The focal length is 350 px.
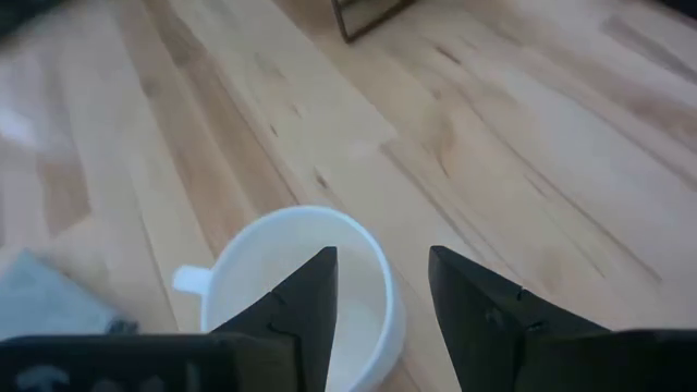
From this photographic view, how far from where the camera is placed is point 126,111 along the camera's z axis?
1.251ft

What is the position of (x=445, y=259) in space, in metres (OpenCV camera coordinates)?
(0.025, 0.016, 0.092)

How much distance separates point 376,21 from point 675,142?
0.852 ft

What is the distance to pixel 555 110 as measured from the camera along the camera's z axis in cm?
26.0

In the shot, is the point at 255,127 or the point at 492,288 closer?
the point at 492,288

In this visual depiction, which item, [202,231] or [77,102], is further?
[77,102]

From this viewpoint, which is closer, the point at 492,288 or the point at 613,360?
the point at 613,360

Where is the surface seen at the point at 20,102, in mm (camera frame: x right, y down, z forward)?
(-414, -119, 440)

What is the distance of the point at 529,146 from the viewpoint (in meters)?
0.253

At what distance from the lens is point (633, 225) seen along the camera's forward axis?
8.42 inches

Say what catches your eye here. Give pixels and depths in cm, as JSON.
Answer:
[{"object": "white mug", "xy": [362, 309], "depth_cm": 23.0}]

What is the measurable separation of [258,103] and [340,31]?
0.112 m

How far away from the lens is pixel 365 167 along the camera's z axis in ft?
0.913

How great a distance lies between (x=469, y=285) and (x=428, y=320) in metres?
0.155

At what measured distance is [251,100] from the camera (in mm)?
342

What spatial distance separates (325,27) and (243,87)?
0.104 m

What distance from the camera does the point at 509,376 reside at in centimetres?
6.3

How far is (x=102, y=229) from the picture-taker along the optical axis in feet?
1.034
